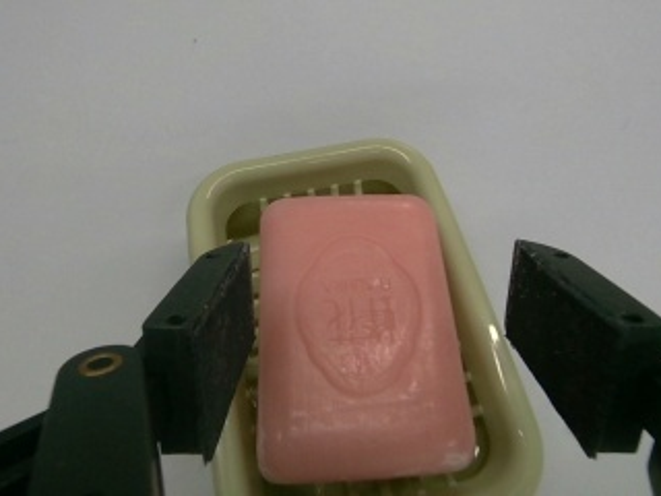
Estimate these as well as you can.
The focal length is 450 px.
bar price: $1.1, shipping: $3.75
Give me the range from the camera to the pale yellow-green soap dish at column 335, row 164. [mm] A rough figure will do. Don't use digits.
one hundred fifty-seven millimetres
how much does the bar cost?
the bar costs $1.1.
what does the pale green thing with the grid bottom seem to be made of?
it seems to be made of plastic.
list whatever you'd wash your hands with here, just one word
soap
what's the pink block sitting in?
the pink block is sitting in a pale yellow-green dish.
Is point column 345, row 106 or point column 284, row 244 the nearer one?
point column 284, row 244
